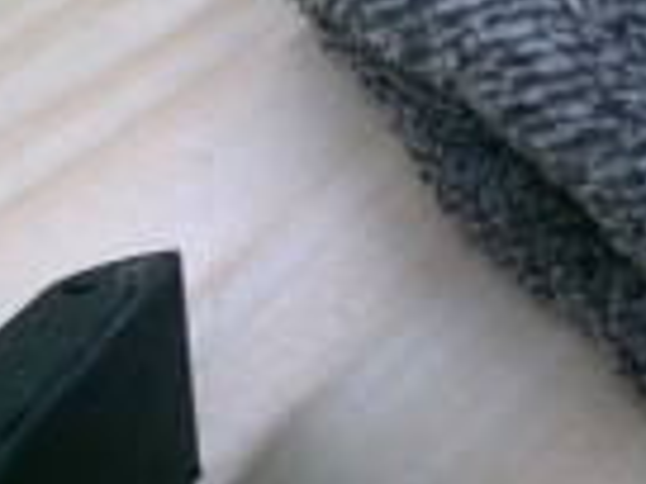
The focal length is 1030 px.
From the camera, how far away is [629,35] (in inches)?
3.28

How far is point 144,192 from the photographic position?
0.13 metres

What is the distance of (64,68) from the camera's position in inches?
5.53

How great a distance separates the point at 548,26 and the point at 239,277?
0.05 meters

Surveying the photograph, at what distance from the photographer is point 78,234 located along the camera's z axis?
0.424 feet

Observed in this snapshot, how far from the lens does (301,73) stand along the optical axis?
13.3 centimetres

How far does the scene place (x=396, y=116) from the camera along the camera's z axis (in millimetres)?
109

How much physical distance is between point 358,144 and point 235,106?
17mm

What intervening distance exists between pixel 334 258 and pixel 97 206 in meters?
0.03

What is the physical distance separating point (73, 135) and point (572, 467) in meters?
0.07

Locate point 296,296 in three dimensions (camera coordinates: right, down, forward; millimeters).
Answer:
(-3, 6, 120)

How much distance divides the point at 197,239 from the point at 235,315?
1.1 cm

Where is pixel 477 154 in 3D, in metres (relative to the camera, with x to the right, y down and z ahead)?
(0.015, -0.008, 0.098)

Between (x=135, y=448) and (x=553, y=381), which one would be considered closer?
(x=135, y=448)

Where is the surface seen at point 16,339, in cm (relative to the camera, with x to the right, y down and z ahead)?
(-2.2, 0.7, 8.2)

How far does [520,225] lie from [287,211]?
0.116 feet

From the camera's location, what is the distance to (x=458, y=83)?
0.278 feet

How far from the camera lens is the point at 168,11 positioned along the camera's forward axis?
14.1 centimetres

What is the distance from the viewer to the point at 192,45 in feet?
0.45
